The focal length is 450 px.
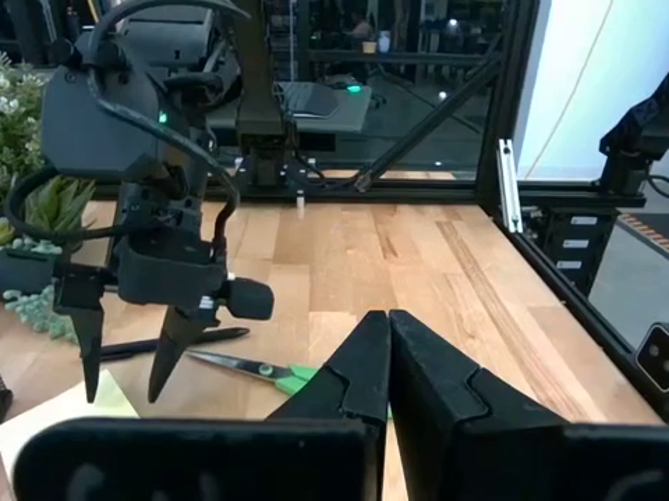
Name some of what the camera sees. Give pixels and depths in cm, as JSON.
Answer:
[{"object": "black pen", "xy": [134, 350], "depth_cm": 40.0}]

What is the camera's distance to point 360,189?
0.734 meters

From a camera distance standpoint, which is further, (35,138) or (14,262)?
(35,138)

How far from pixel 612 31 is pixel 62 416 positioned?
10.295 feet

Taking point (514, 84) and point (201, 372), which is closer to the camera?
point (201, 372)

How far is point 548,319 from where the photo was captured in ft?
1.532

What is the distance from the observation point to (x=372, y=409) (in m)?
0.061

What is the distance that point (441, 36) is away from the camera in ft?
11.427

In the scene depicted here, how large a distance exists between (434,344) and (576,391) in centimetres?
35.8

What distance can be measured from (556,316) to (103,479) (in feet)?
1.659

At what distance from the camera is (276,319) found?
45.4 centimetres

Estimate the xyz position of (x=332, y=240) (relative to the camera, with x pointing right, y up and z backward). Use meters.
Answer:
(-0.002, 0.014, -0.619)

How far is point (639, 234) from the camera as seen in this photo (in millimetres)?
2717

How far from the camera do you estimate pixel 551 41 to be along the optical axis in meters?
2.499

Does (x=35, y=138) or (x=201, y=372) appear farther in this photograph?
(x=35, y=138)

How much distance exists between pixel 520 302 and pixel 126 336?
407 mm

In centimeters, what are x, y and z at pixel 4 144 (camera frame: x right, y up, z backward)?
(-32.2, 10.4, -44.7)

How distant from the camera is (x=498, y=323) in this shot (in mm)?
456
